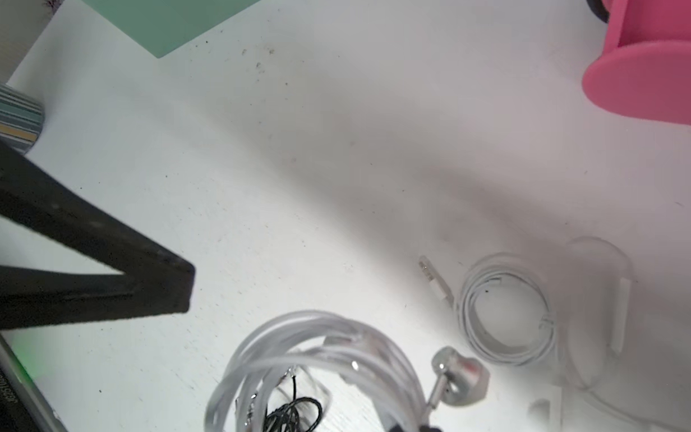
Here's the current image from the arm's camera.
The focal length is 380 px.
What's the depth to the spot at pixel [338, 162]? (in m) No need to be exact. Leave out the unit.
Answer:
0.27
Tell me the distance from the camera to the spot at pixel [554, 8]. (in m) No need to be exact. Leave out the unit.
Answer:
0.23
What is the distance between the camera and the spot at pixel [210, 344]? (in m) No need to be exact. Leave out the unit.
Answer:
0.27
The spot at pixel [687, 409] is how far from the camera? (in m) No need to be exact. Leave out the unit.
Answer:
0.15
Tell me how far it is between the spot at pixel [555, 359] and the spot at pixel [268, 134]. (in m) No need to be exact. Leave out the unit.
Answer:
0.24
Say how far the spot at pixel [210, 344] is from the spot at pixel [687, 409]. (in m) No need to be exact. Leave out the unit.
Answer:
0.28
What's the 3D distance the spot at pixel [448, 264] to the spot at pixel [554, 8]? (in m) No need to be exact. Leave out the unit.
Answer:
0.17
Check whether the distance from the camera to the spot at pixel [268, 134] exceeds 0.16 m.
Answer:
Yes.
